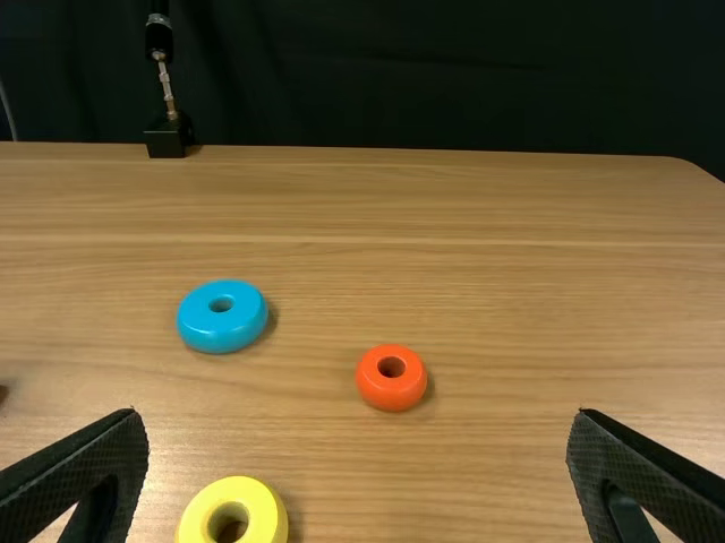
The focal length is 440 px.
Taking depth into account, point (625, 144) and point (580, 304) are 470 mm apart.
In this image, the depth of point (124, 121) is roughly 696 mm.
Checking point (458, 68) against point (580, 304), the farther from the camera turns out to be point (458, 68).
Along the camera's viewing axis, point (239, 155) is 570 mm out.
